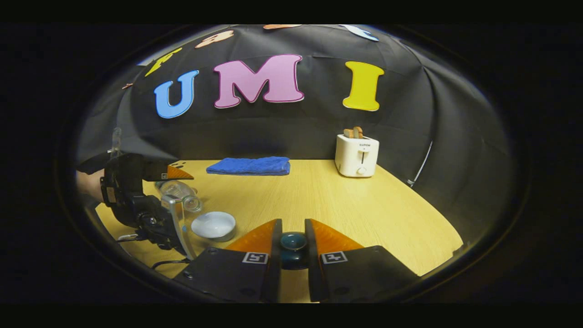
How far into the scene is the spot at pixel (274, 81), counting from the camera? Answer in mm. Depth: 390 mm.
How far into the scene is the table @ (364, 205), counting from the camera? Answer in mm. Depth: 297 mm.
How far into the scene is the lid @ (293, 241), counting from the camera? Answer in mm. Depth: 105 mm.
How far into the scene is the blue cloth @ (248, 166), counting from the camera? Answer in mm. Depth: 512 mm.
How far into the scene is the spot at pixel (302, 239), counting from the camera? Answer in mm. Depth: 107 mm.
